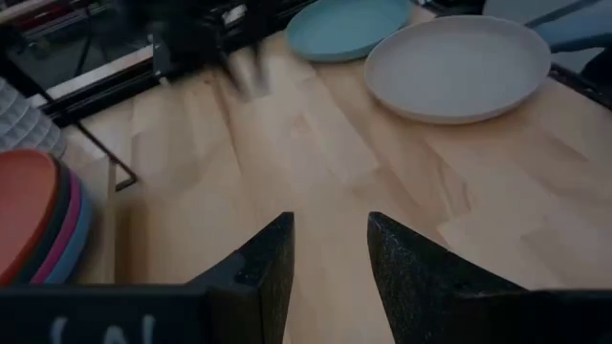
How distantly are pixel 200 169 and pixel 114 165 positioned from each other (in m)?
0.095

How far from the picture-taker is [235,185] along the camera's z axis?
0.331 m

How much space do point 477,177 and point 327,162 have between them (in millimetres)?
137

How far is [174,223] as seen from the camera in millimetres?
321

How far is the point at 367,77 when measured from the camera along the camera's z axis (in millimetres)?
359

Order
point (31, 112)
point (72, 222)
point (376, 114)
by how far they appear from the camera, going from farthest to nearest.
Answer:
point (31, 112) → point (376, 114) → point (72, 222)

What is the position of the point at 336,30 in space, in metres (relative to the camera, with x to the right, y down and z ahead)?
(0.042, -0.218, 0.464)

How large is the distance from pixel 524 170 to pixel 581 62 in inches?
6.33

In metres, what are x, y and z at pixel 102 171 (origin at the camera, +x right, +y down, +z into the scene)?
(-0.224, -0.003, 0.334)

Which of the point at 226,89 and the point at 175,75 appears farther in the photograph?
the point at 175,75

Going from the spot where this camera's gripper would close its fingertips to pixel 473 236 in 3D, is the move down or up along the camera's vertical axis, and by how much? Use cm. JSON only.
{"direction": "down", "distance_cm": 2.8}

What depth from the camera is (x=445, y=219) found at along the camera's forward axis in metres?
0.249

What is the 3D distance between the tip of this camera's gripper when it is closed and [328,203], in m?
0.178

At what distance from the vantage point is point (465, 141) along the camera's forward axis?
29.0 centimetres

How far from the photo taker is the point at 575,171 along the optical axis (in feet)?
0.803

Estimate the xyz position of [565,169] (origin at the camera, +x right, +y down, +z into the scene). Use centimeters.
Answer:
(20.9, -0.4, 24.8)

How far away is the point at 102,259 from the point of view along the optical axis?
0.843 ft

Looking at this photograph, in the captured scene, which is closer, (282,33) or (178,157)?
(178,157)

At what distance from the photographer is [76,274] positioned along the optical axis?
0.252 metres

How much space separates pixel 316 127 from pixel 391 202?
5.15 inches

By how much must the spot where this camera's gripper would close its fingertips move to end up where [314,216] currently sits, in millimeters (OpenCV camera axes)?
(-5, 19, 172)

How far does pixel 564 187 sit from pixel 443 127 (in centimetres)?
11.1

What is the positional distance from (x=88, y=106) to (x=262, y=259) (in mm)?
590

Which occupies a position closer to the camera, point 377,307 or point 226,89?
point 377,307

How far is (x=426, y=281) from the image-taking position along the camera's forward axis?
6.5 centimetres

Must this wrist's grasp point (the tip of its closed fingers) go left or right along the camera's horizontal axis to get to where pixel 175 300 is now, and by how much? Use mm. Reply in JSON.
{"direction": "left", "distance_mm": 25}

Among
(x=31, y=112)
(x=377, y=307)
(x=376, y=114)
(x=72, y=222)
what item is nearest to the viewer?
(x=377, y=307)
